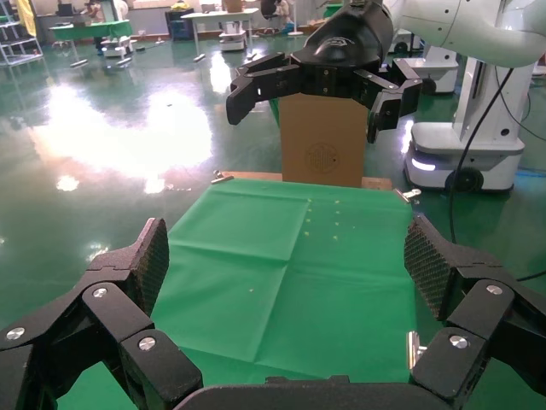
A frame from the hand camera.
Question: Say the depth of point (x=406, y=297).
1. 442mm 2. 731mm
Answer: 2

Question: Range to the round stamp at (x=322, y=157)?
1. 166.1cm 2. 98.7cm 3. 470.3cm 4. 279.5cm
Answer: 1

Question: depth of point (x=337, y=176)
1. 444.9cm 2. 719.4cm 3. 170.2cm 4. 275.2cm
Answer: 3

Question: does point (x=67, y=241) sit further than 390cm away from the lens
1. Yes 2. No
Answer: 2

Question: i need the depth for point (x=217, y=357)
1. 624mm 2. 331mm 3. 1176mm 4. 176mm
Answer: 1

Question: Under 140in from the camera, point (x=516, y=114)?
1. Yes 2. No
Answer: 1

